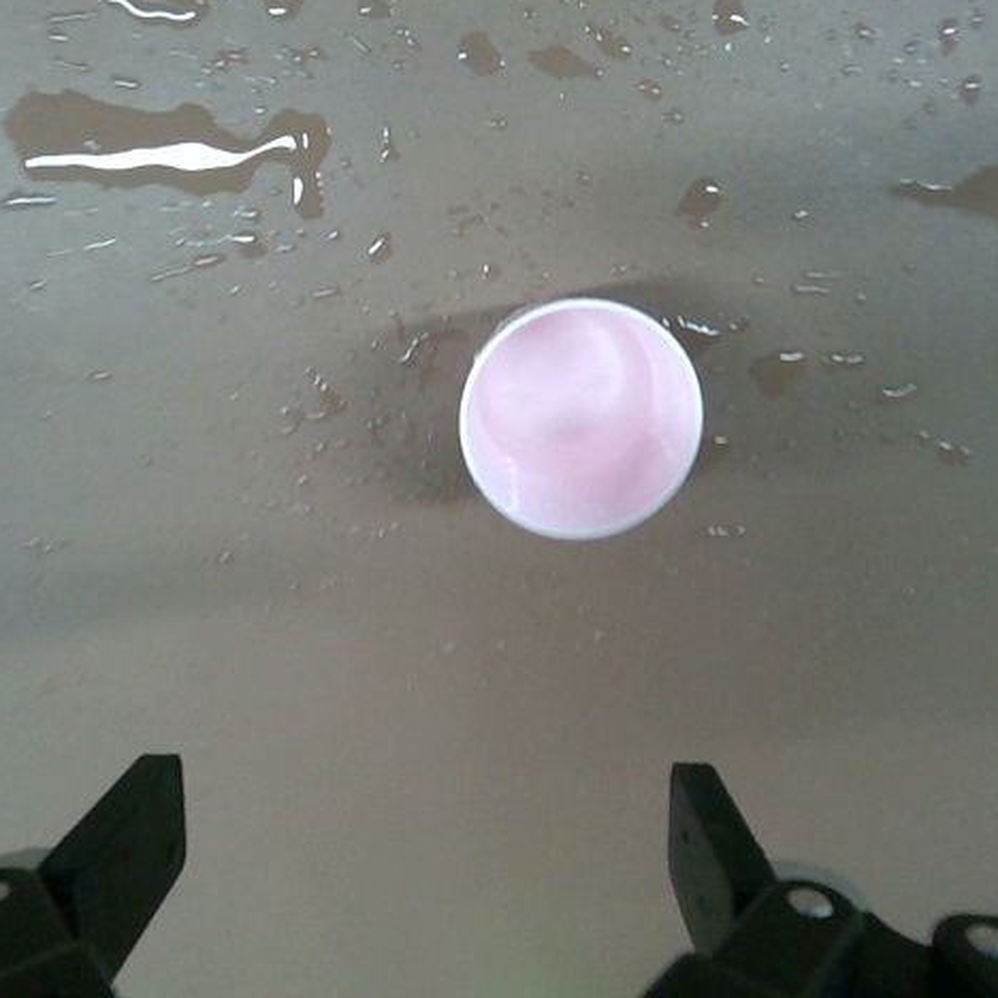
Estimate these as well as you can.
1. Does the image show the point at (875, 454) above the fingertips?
Yes.
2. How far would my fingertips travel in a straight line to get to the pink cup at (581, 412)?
The pink cup at (581, 412) is 18.9 cm away.
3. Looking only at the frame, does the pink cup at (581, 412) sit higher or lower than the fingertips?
The pink cup at (581, 412) is higher in the frame.
